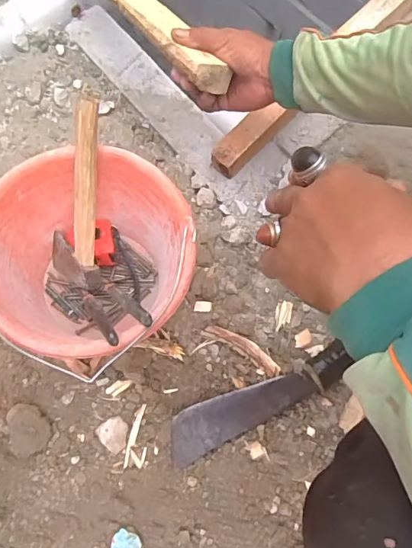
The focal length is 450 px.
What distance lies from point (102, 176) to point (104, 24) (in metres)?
0.333

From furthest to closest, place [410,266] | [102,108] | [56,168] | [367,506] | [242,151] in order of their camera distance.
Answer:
[102,108]
[242,151]
[56,168]
[367,506]
[410,266]

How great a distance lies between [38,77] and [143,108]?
0.174m

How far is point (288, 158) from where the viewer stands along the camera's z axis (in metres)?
0.679

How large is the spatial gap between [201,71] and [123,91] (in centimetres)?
27.2

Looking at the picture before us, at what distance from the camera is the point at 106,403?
0.593 metres

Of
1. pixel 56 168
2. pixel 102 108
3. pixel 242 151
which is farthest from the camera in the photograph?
pixel 102 108

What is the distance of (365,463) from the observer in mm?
272

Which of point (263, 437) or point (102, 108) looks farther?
point (102, 108)

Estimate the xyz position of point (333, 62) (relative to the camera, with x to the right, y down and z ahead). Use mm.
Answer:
(130, -216, 449)

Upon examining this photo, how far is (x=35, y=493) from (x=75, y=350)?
0.642 feet

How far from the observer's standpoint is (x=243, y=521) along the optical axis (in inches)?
21.67

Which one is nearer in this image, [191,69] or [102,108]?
[191,69]

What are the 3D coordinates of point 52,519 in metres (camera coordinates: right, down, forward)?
(-0.169, 0.271, 0.520)

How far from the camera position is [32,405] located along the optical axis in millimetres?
578

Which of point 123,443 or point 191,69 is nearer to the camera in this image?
point 191,69

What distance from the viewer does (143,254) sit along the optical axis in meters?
0.668

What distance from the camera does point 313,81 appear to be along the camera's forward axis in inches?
18.44

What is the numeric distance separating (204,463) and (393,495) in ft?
1.200

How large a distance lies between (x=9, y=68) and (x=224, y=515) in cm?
72.4

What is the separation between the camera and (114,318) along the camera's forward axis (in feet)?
2.072

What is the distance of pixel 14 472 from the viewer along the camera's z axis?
54.4cm

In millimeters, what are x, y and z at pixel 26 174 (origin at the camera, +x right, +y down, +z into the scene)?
(-208, -116, 533)
